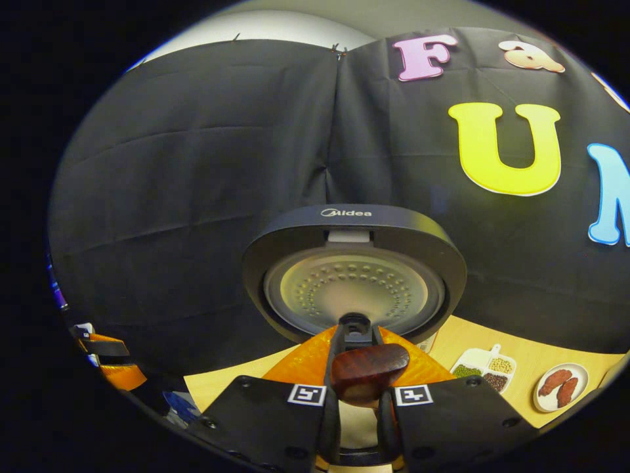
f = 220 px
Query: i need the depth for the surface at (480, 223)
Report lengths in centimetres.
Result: 46.7 centimetres.
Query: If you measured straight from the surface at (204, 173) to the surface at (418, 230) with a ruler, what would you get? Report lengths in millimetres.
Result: 876 millimetres.
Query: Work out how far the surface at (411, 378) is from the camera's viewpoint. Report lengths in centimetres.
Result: 6.3 centimetres.
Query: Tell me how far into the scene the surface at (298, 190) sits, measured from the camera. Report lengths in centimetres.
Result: 97.6 centimetres.
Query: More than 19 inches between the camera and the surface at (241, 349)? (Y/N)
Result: Y.
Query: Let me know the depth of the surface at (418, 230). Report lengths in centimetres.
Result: 12.7 centimetres.
